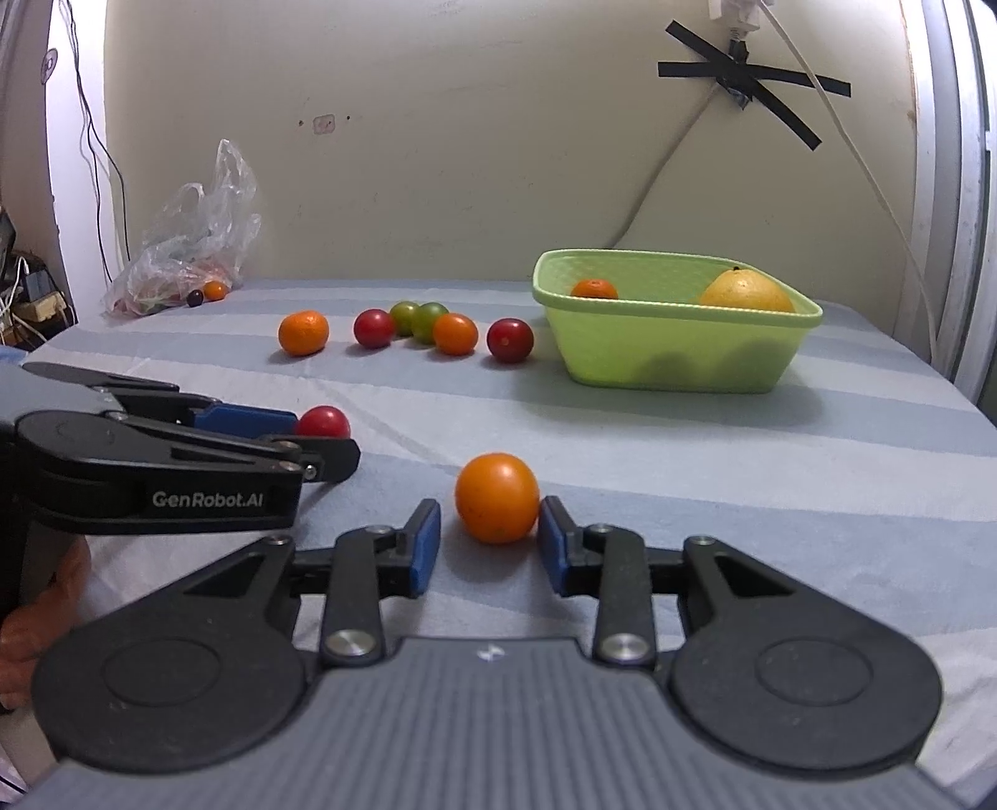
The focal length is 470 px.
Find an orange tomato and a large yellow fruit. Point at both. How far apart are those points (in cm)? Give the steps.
Orange tomato: pixel (496, 498), depth ≈ 13.8 cm
Large yellow fruit: pixel (746, 291), depth ≈ 22.9 cm
Difference in the image plane ≈ 17.0 cm
Depth difference = 22.9 - 13.8 = 9.1 cm
Straight-line distance = √(difference in the image plane² + depth difference²) = √(17.0² + 9.1²) = 19.3 cm
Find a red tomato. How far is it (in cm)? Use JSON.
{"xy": [323, 422], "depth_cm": 20.6}
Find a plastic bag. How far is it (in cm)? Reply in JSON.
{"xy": [186, 262], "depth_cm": 52.6}
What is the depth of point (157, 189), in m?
0.624
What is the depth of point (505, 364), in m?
0.296
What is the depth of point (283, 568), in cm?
7.7
